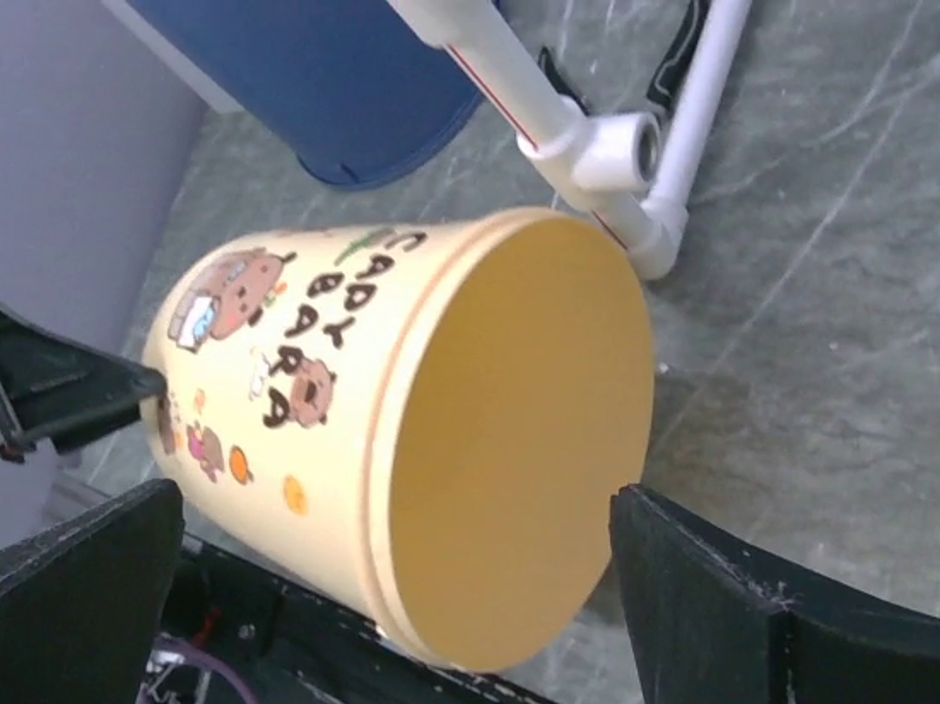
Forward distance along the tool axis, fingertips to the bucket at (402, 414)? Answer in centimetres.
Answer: Roughly 10.8 cm ahead of the tips.
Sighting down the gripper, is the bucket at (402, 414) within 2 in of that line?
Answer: No.
